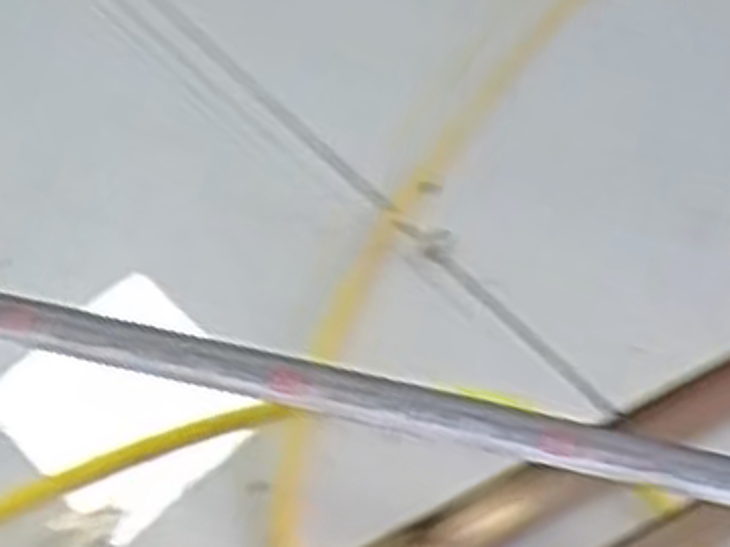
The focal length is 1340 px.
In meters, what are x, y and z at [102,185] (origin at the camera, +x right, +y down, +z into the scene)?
(-0.141, -0.047, 0.725)

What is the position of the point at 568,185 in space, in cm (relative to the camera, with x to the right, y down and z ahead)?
(10.8, -4.7, 71.0)

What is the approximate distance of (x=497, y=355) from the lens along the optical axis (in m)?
0.677

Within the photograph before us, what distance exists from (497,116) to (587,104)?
1.97 inches

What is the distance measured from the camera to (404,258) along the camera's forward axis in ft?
2.307

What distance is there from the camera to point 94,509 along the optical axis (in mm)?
648

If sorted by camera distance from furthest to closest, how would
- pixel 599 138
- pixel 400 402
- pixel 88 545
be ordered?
pixel 599 138 → pixel 88 545 → pixel 400 402

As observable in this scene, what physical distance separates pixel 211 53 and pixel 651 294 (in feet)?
0.927

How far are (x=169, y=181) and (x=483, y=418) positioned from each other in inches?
11.98

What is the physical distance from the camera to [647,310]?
2.235 ft

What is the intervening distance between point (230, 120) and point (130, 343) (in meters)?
0.273

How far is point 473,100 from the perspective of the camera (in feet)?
2.432

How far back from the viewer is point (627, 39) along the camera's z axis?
2.475 ft

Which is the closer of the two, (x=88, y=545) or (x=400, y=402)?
(x=400, y=402)

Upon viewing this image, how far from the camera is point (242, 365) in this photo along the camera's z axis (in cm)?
48.1

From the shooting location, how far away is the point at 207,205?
72.1 cm

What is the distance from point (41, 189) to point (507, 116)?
0.255 metres

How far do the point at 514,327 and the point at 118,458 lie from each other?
0.207 metres

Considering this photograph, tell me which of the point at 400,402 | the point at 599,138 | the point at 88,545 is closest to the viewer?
the point at 400,402

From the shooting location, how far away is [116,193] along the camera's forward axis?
723mm

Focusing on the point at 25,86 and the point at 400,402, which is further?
the point at 25,86

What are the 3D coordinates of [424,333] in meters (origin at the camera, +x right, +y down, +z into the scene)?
(0.031, 0.031, 0.685)
